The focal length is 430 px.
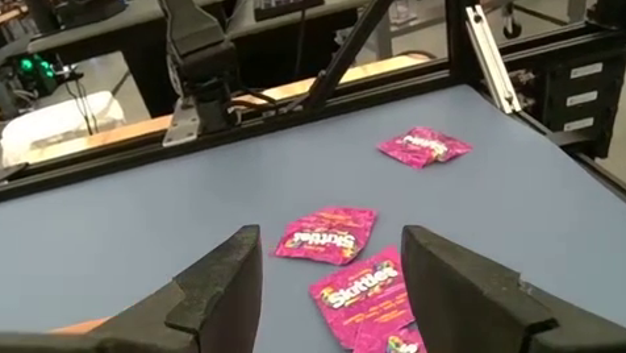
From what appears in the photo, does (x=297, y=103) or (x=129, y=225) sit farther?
(x=297, y=103)

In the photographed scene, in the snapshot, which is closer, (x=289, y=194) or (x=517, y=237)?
(x=517, y=237)

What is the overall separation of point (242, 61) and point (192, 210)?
0.55 metres

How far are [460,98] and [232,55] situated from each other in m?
0.31

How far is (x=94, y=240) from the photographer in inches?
18.51

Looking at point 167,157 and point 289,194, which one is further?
point 167,157

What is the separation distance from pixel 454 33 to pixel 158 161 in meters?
0.45

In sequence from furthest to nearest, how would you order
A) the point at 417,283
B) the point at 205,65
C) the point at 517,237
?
the point at 205,65
the point at 517,237
the point at 417,283

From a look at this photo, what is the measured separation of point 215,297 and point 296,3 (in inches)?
36.61

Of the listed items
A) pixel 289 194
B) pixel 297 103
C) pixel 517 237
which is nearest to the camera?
pixel 517 237

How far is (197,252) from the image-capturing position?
417 millimetres

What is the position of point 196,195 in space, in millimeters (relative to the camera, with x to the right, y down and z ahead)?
(-140, 23, 507)

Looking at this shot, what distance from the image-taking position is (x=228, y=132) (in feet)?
1.98

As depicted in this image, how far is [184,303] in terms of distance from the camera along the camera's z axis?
0.215 feet

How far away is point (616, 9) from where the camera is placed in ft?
2.00

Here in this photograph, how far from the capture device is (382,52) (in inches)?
84.03

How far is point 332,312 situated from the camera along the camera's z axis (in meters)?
0.32

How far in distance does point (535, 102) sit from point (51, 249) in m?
0.68

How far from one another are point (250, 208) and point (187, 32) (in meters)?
0.25

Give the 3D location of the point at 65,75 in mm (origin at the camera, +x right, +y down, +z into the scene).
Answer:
(-598, -243, 996)

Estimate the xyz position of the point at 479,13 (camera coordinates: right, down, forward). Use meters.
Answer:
(0.216, -0.212, 0.562)

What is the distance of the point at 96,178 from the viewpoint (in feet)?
1.98

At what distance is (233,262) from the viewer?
0.266 feet
